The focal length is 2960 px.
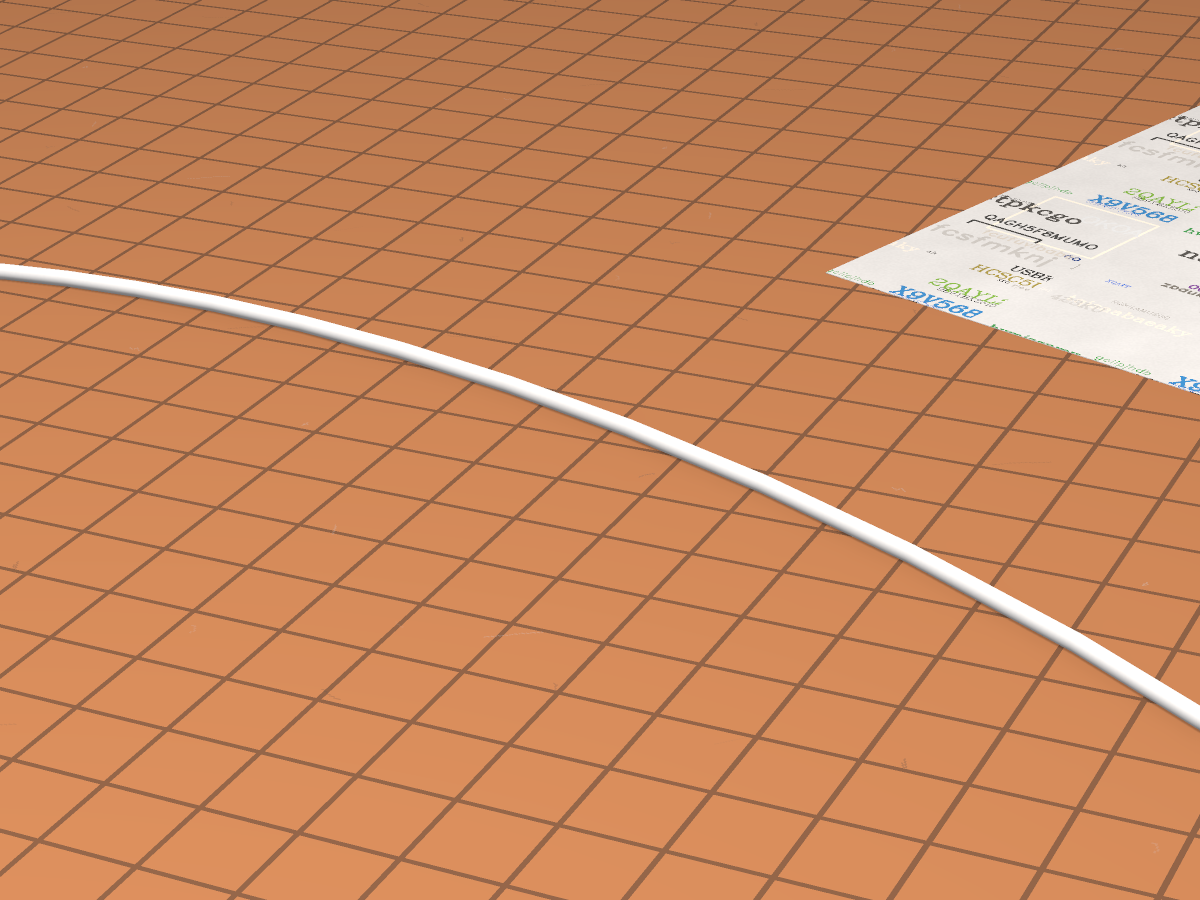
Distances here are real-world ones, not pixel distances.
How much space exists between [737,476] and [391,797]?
0.148 m

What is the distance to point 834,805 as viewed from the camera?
559 mm

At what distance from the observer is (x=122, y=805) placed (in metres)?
0.566

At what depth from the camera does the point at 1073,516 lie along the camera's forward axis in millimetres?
663

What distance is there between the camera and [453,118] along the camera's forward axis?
916mm

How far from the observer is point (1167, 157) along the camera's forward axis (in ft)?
2.845

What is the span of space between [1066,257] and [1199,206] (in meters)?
0.055

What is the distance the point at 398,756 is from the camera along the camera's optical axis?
0.579m

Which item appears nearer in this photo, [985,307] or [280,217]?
[985,307]

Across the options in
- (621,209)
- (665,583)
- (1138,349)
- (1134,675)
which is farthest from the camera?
(621,209)

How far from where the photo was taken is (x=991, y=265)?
79.6 centimetres

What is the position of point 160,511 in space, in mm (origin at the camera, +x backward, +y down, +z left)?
(-678, 14, 101)

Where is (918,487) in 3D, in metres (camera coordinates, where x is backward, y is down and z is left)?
(-0.678, 0.009, -0.073)

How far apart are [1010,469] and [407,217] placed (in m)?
0.227

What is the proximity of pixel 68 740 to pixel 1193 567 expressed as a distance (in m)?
0.242

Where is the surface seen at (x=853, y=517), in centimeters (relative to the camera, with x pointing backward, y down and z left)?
(-65.7, 1.5, -5.6)

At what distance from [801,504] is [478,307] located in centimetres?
14.7

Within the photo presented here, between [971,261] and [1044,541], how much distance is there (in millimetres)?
163

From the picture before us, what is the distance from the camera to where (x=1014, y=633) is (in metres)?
0.616

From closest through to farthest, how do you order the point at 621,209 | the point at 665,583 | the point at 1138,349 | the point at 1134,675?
the point at 1134,675
the point at 665,583
the point at 1138,349
the point at 621,209

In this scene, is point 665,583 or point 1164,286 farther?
point 1164,286

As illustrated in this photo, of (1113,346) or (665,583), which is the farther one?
(1113,346)

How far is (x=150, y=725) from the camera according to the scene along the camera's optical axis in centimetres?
59.2
